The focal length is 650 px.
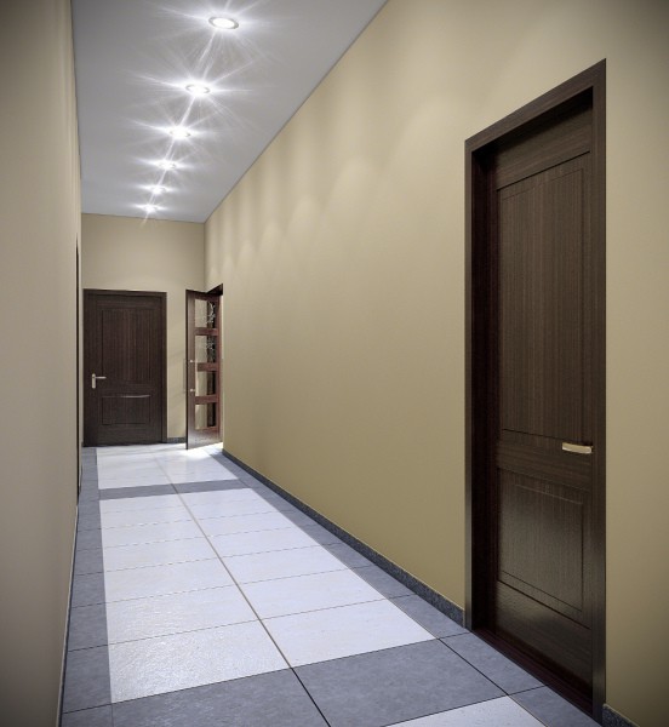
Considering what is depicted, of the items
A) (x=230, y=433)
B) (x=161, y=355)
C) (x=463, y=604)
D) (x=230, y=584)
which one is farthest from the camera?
(x=161, y=355)

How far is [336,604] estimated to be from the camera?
10.6ft

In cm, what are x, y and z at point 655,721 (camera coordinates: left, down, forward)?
(-96, 108, 195)

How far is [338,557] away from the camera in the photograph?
3965 mm

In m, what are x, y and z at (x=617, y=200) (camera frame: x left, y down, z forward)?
(-0.91, -0.52, 2.09)

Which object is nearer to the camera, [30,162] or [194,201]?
[30,162]

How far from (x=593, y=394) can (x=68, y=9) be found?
10.8ft

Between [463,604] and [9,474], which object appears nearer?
[9,474]

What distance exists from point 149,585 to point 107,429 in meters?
6.17

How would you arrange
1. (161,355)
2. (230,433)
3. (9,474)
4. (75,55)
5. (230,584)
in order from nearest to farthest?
1. (9,474)
2. (230,584)
3. (75,55)
4. (230,433)
5. (161,355)

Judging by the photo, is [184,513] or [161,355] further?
[161,355]

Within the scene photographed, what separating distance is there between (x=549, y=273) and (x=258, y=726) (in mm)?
1945

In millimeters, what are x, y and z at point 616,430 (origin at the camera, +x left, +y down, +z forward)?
(-918, 219, 2117)

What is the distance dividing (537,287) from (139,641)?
2249 mm

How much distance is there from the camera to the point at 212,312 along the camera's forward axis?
9281 millimetres

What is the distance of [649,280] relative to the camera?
1976 millimetres

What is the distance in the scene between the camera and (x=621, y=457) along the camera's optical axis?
2.10 meters

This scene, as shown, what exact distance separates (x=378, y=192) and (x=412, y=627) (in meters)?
2.36

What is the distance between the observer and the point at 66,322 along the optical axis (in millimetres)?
3232

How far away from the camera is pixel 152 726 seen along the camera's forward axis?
7.09 ft

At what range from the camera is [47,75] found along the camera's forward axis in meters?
1.97

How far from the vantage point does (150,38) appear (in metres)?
4.18

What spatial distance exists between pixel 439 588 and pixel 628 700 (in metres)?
1.21
